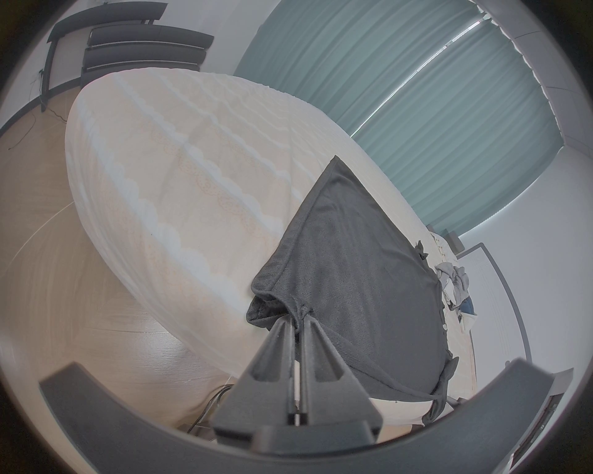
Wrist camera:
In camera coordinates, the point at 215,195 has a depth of 13.5 centimetres.
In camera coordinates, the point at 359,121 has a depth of 127.3 centimetres.
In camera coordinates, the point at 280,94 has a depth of 55.2 centimetres.
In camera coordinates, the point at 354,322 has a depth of 14.4 centimetres.
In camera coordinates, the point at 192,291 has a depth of 10.1 centimetres.
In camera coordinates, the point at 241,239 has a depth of 13.2 centimetres.
